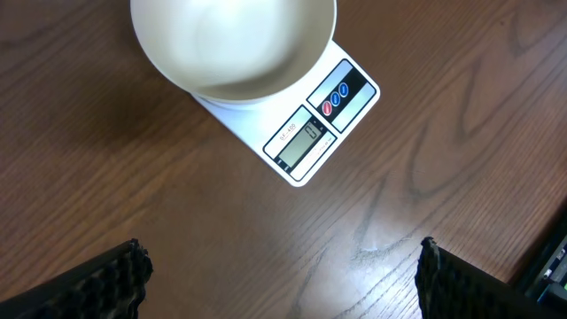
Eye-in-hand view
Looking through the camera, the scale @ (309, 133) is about 31.8 centimeters away.
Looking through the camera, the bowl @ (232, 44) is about 29.4 centimeters away.
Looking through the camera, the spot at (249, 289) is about 31.8 centimeters away.
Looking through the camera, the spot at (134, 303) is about 9.3 centimeters away.
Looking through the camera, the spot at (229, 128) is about 30.8 centimeters away.
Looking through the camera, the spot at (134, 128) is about 32.0 centimeters away.
